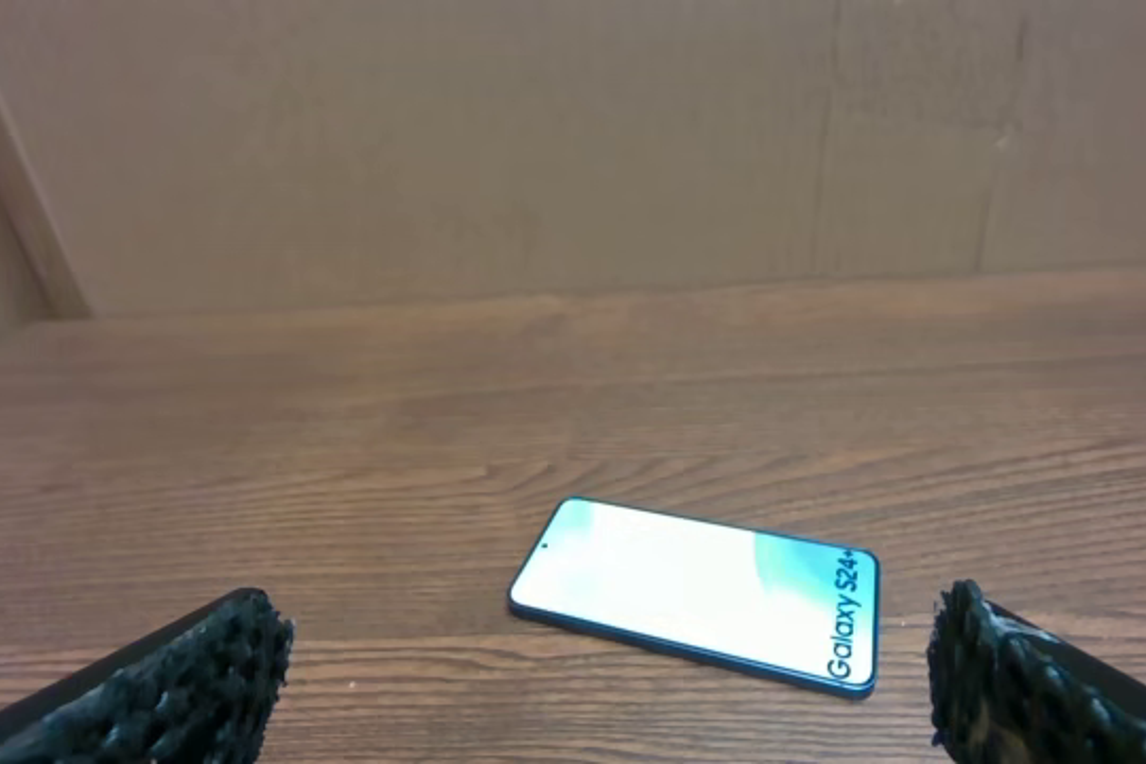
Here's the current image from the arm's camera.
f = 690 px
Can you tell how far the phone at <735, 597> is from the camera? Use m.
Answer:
about 0.299 metres
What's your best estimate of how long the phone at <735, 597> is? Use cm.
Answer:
about 15.5 centimetres
